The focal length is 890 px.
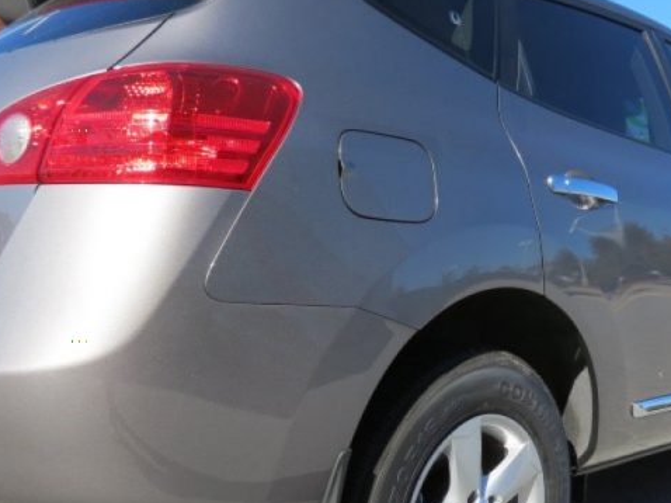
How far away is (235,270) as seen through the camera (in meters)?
1.59

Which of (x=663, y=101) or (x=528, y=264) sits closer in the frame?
(x=528, y=264)

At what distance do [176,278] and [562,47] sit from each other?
1586 millimetres

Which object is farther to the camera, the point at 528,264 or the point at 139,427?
the point at 528,264

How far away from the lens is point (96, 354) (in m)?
1.51

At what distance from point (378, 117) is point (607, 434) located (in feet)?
3.92

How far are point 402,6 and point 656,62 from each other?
1.32m

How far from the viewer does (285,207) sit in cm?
165

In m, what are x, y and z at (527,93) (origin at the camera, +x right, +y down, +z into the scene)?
(0.51, -0.42, 2.37)

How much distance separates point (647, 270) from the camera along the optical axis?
2.49 meters

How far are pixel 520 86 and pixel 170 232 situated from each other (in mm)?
1184

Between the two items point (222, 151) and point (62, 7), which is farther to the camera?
point (62, 7)

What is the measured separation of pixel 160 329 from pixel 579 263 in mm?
1180

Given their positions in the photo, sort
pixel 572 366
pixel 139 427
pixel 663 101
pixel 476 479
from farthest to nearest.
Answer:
pixel 663 101 > pixel 572 366 > pixel 476 479 > pixel 139 427

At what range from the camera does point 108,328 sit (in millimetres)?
1520

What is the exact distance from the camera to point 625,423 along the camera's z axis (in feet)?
8.23

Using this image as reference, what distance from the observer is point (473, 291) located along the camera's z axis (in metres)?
1.97

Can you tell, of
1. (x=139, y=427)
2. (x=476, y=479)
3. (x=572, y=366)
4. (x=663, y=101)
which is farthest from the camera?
(x=663, y=101)

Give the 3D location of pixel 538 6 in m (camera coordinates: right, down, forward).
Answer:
(0.59, -0.72, 2.62)

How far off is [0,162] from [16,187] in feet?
0.32

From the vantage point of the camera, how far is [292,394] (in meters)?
1.65

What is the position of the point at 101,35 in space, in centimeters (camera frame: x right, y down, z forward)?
(-47, -44, 183)

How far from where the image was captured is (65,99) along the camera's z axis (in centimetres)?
173
